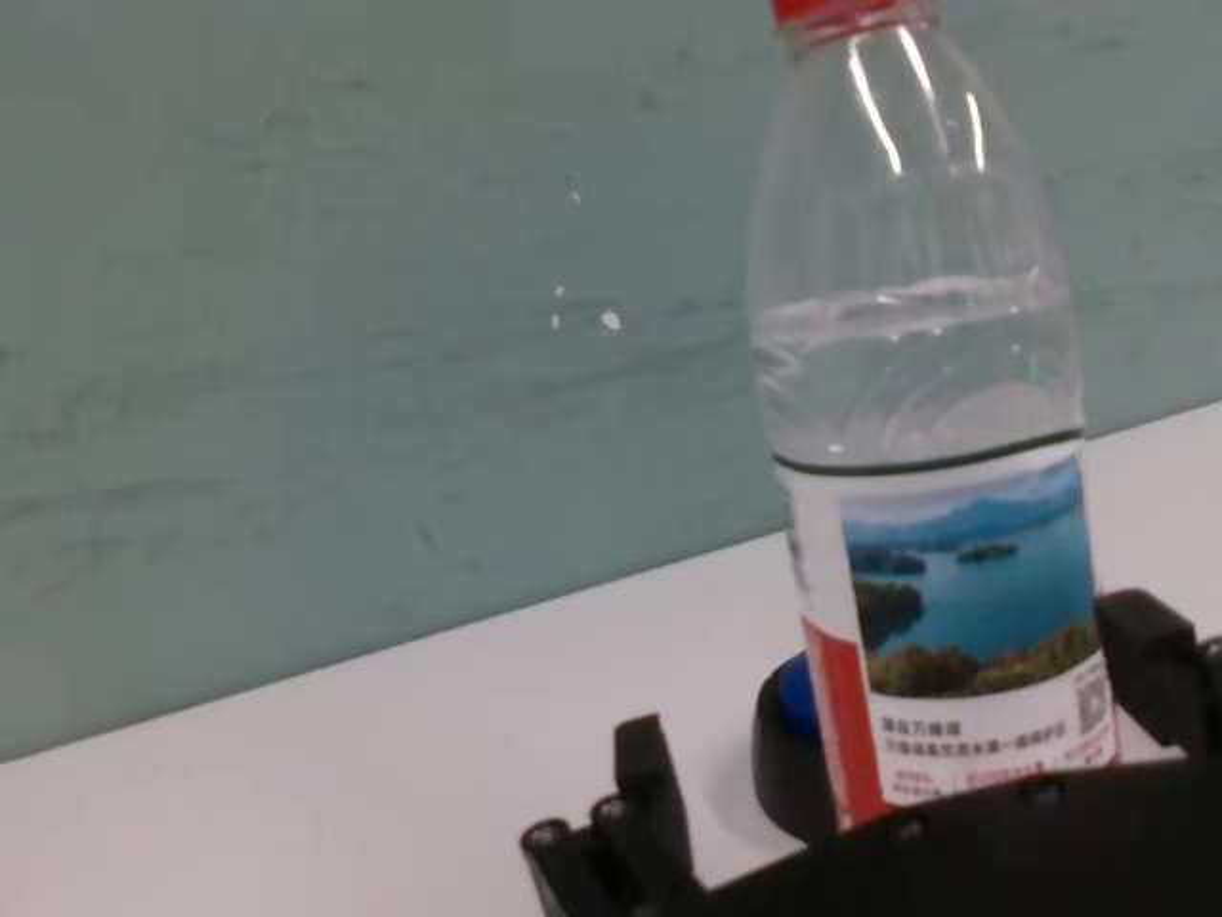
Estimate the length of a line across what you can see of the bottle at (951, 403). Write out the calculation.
Real size ~ 5.9 cm
Edge pixels: (765, 419), (1080, 393)
Size in pixels = sqrt((1080 - 765)**2 + (419 - 393)**2) = 316 px
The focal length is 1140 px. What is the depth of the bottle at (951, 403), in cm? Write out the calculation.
Distance = focal length * real size / size in pixels = 1140 * 5.9 / 316 = 21.3 cm
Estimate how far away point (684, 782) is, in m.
0.36
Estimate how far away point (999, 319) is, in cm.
20.7
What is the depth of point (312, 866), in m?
0.36
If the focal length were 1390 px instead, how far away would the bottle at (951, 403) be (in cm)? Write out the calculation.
Distance = focal length * real size / size in pixels = 1390 * 5.9 / 316 = 26.0 cm
